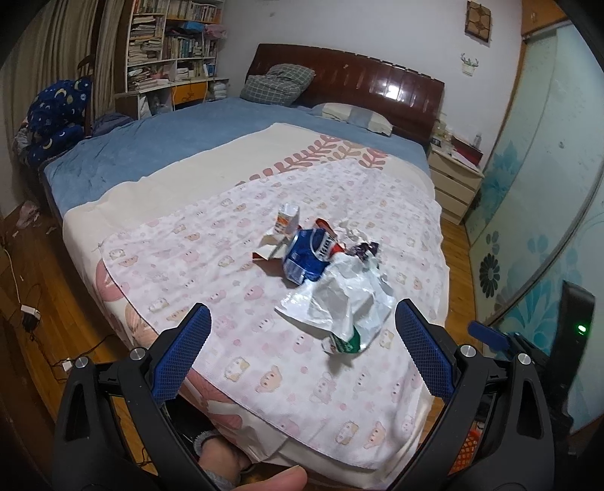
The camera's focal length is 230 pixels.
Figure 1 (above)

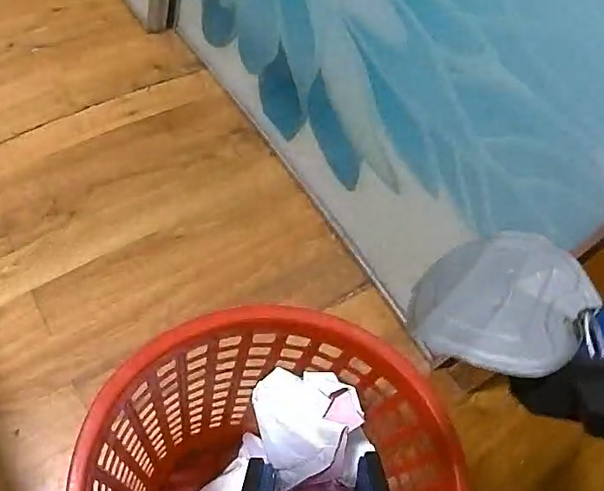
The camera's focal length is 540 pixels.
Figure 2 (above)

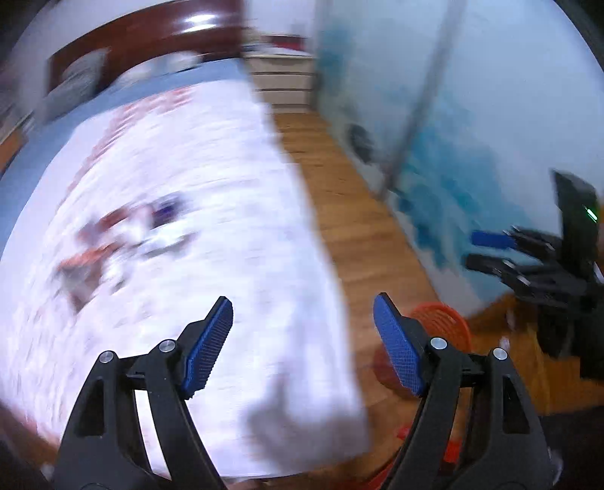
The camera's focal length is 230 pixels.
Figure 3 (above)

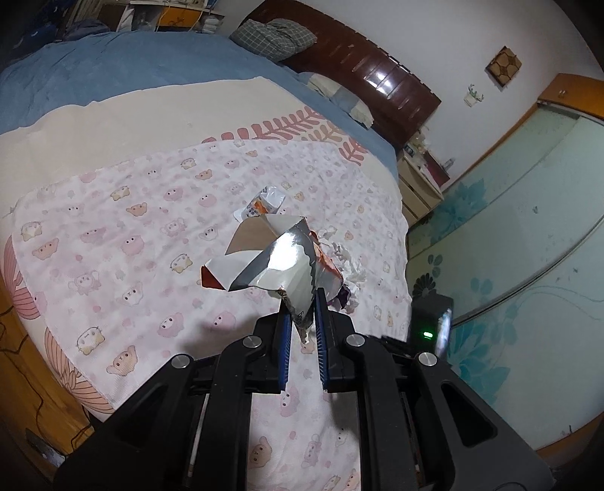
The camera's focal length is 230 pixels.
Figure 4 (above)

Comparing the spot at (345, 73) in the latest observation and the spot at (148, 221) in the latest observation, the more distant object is the spot at (345, 73) in the latest observation.
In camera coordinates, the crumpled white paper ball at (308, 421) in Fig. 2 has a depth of 12.6 centimetres.
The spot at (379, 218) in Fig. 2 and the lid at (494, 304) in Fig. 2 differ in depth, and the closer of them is the lid at (494, 304) in Fig. 2.
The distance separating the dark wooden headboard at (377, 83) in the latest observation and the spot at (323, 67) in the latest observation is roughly 44.6 centimetres.
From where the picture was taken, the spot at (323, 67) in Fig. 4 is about 146.2 centimetres away.
